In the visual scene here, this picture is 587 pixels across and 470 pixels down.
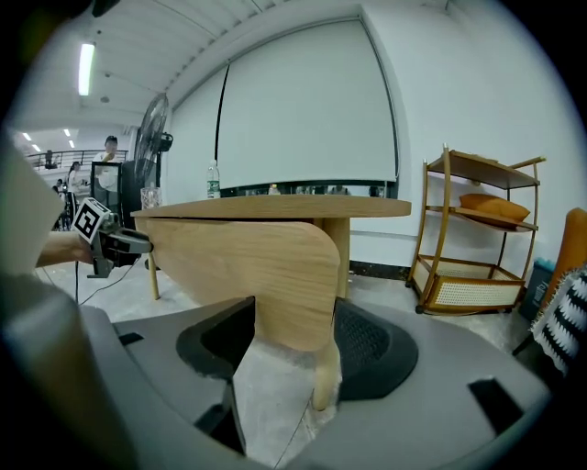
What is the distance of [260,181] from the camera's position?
1193mm

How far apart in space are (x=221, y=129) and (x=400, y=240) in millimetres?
1988

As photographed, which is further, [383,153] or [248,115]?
[248,115]

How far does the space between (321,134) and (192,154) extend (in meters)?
1.807

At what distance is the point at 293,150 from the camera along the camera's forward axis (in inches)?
40.16

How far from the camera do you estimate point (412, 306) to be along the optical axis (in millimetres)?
496

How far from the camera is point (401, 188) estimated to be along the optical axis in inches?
29.46

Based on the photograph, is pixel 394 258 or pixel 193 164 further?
pixel 193 164

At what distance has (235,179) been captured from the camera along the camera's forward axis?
1308 mm

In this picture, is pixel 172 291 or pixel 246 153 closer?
pixel 172 291

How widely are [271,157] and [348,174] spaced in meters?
0.656

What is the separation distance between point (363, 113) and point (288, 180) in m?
0.781

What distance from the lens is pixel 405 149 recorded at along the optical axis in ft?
2.010

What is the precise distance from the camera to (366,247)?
0.777 meters

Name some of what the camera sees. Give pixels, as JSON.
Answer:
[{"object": "wooden shelf rack", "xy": [473, 229]}]

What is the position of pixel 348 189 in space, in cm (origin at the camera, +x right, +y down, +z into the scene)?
(42.3, -34.6, 102.2)

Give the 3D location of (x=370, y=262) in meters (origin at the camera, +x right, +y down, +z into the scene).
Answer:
(0.466, 0.176, 0.782)

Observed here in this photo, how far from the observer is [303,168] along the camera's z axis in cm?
102.6
